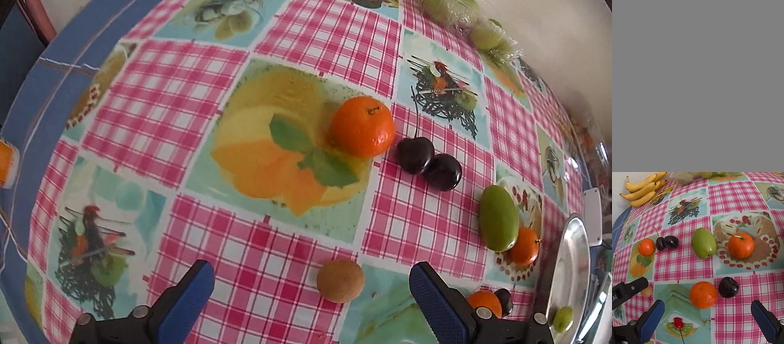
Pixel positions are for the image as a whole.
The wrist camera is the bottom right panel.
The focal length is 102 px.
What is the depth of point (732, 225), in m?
0.163
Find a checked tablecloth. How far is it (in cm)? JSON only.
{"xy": [729, 200], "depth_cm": 18.0}
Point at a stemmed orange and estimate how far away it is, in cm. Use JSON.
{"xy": [741, 246], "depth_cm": 12.3}
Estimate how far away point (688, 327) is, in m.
0.145
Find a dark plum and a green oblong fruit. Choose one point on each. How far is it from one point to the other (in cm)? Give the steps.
Dark plum: pixel (729, 287), depth ≈ 12.4 cm
Green oblong fruit: pixel (704, 242), depth ≈ 13.6 cm
Difference in the image plane ≈ 6.7 cm
Depth difference = 13.6 - 12.4 = 1.2 cm
Straight-line distance = √(difference in the image plane² + depth difference²) = √(6.7² + 1.2²) = 6.8 cm
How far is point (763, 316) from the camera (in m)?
0.076
